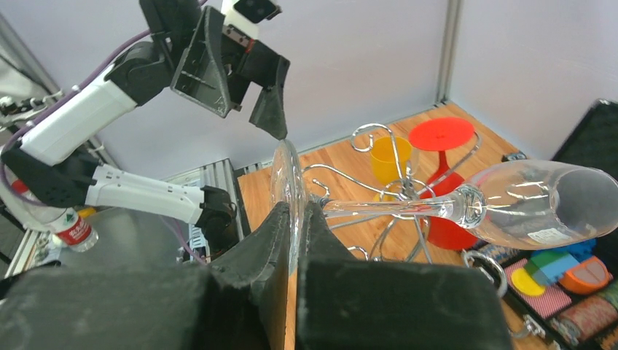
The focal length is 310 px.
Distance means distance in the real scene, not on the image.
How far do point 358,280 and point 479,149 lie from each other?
2.988ft

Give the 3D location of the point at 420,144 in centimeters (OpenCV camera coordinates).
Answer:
(13.9, -3.4, 37.6)

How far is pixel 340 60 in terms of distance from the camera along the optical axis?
0.868 meters

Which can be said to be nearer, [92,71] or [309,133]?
[92,71]

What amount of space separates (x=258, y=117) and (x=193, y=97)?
9.7 centimetres

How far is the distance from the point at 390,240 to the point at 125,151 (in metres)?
0.731

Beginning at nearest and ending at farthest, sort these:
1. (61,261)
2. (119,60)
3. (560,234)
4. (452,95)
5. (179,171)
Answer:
(560,234) → (119,60) → (61,261) → (179,171) → (452,95)

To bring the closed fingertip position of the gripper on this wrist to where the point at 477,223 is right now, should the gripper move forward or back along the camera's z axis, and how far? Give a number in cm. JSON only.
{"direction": "forward", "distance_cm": 3.5}

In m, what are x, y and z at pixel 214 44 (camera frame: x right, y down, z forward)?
(-0.097, -0.138, 0.333)

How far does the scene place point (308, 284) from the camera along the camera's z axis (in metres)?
0.033

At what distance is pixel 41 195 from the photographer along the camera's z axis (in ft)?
1.611

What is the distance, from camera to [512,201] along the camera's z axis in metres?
0.175

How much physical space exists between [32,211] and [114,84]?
0.478 meters

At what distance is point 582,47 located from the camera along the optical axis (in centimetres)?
58.8

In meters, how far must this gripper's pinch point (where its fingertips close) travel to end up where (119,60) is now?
0.406

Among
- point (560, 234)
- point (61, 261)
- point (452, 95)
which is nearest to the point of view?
point (560, 234)

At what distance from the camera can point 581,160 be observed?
576 millimetres

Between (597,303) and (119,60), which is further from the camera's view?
(597,303)

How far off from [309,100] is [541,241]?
0.790 metres

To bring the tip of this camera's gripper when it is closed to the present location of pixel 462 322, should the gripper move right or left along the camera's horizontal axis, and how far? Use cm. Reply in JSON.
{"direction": "right", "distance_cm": 2.1}

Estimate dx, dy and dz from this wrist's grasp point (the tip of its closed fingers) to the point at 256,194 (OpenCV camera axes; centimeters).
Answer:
(-12.7, 3.8, 68.8)

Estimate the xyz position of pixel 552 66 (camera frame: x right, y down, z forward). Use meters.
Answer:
(0.520, -0.225, 0.654)

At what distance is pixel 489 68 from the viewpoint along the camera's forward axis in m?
0.819

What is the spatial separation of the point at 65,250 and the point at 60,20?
0.550 m

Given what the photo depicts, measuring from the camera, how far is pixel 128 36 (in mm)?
695

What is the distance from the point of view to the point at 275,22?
75.9 centimetres
